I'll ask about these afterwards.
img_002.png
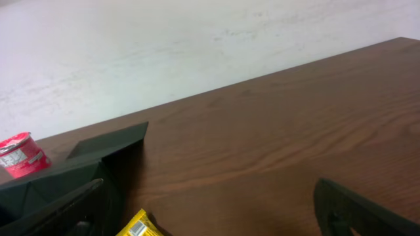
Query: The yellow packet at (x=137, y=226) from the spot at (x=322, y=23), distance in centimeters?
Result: 61.9
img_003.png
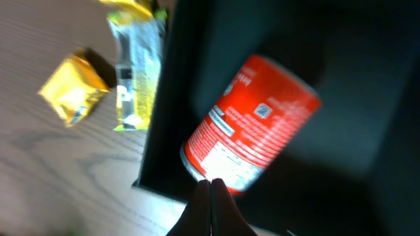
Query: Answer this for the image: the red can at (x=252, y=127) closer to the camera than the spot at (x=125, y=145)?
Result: Yes.
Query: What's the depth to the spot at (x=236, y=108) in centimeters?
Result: 15.4
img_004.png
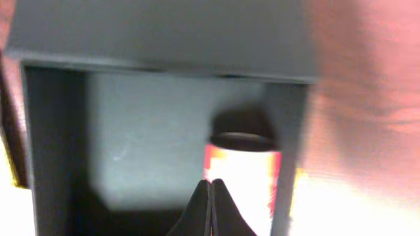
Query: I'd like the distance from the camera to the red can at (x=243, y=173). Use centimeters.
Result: 17.8
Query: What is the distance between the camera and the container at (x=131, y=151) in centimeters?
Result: 21.5
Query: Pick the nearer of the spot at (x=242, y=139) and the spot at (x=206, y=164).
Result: spot at (x=242, y=139)
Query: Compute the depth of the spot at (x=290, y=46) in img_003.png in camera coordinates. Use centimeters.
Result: 20.1
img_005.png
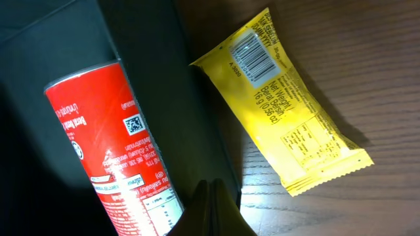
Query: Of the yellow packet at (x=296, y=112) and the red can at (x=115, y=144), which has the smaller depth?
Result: red can
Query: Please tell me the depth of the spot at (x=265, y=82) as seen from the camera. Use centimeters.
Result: 12.5
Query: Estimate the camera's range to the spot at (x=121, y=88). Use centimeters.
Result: 9.3
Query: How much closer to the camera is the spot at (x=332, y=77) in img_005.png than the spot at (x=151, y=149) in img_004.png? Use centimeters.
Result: 8.7
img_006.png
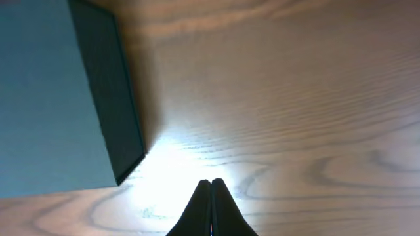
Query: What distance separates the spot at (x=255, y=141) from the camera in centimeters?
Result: 27.3
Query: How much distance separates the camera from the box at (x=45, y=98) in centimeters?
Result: 19.5
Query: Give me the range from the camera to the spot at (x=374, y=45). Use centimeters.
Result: 23.8
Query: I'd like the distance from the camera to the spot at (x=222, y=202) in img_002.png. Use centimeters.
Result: 29.1
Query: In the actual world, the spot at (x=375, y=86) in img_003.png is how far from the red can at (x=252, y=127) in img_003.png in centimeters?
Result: 13.3
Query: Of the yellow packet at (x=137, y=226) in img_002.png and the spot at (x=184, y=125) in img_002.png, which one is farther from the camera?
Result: spot at (x=184, y=125) in img_002.png
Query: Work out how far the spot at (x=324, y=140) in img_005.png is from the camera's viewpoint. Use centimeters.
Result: 12.9
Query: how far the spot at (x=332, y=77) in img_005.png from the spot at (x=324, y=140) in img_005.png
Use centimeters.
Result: 4.0
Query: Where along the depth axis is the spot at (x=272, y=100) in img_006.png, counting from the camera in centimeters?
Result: 26.1
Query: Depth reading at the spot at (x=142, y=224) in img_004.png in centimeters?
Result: 23.2
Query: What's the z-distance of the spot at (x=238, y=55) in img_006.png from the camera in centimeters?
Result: 25.3
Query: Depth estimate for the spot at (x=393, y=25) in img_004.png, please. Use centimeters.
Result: 28.4
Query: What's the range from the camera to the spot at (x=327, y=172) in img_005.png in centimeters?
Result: 13.8
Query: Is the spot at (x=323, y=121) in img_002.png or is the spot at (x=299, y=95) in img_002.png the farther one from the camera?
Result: spot at (x=299, y=95) in img_002.png
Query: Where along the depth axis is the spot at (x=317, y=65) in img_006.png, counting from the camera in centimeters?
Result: 24.8
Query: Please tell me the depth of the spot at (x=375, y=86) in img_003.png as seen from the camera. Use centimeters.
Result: 19.2
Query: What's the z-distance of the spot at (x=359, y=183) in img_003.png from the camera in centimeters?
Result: 20.6
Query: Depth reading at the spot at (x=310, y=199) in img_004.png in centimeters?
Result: 29.8
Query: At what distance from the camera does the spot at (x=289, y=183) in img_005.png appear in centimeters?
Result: 14.7
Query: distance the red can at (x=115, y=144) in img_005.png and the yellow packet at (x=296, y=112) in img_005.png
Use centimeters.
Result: 10.0
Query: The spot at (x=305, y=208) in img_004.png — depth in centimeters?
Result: 29.9
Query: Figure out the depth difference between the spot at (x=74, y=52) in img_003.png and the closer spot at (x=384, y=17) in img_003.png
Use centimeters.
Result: 6.2
